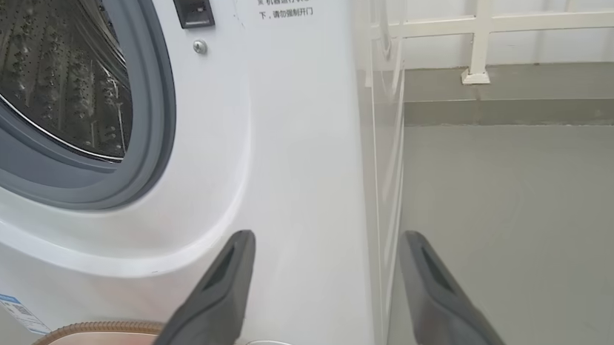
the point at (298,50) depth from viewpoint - 18.7 cm
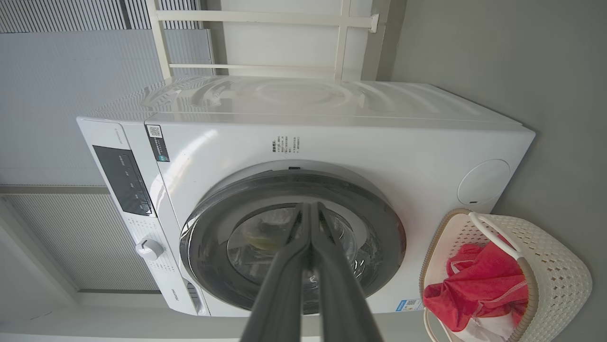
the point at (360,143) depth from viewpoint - 37.1 cm
